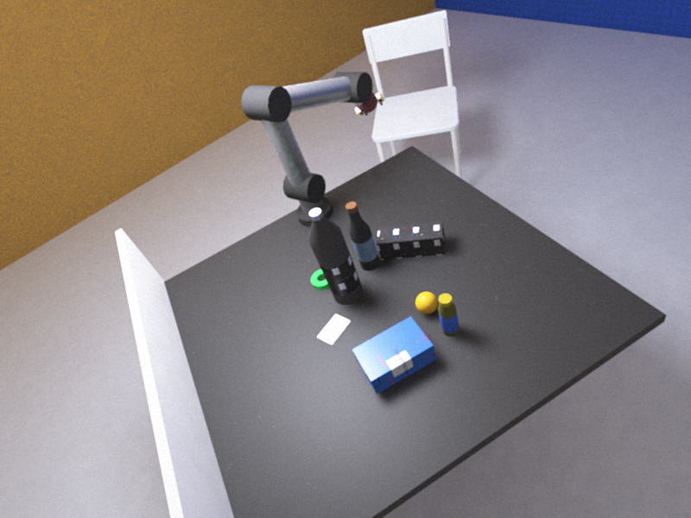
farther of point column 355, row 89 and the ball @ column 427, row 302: Point column 355, row 89
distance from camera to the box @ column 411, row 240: 4.3 feet
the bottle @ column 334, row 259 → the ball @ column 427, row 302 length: 0.8 feet
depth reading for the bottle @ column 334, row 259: 3.9 feet
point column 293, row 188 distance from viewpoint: 5.0 feet
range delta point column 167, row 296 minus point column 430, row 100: -3.1 feet
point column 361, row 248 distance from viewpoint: 4.3 feet
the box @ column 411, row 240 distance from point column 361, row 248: 0.5 feet
